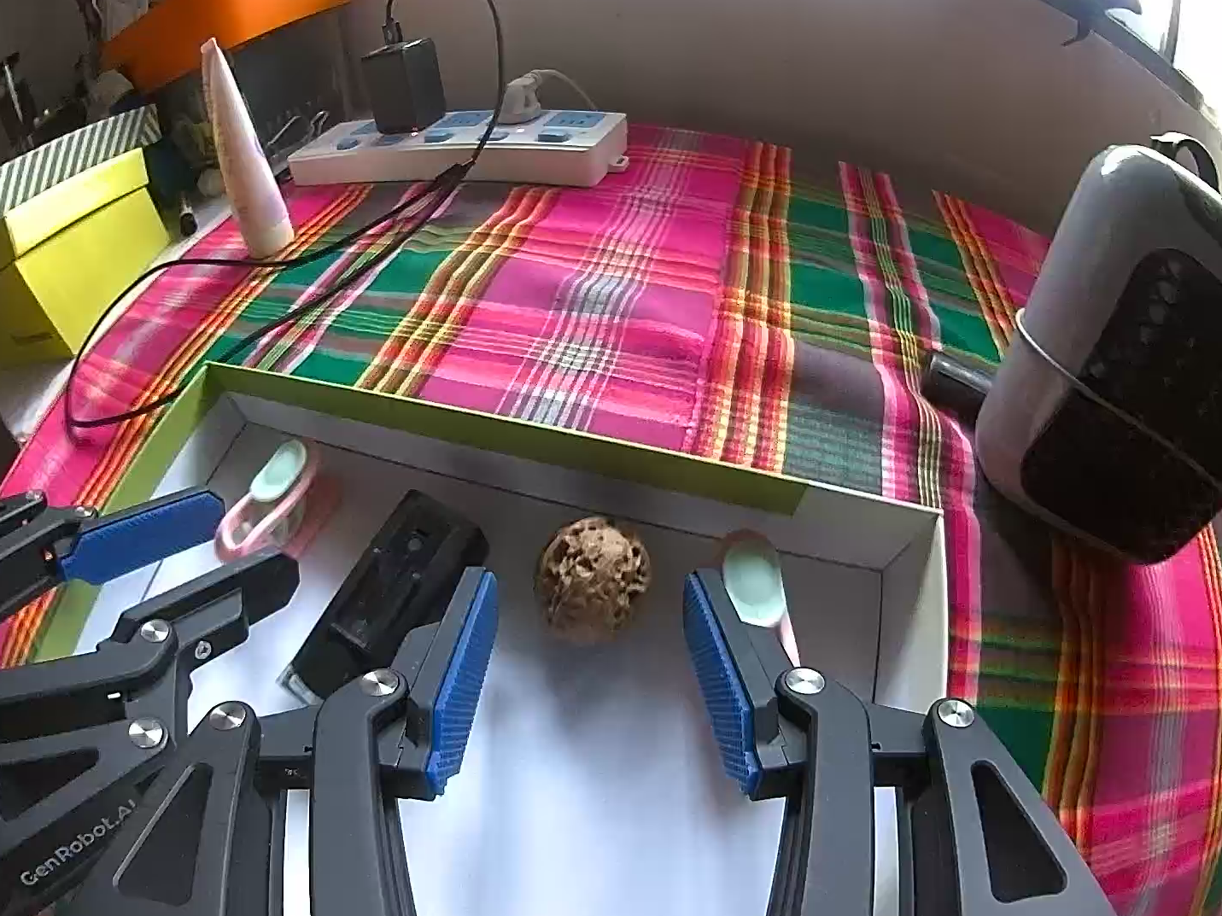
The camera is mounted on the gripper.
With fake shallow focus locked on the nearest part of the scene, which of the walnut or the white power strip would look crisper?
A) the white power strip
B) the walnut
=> B)
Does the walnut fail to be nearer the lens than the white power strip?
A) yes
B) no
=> B)
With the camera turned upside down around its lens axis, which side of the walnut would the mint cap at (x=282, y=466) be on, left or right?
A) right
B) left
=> A)
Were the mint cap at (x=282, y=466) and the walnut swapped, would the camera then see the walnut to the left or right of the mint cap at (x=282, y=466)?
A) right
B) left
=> B)
